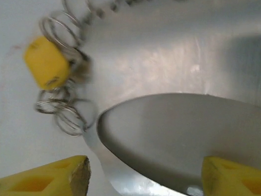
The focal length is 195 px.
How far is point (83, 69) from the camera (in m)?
0.12
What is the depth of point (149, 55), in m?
0.10
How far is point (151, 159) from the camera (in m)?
0.11
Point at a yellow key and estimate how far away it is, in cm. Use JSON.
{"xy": [46, 63], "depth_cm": 11.2}
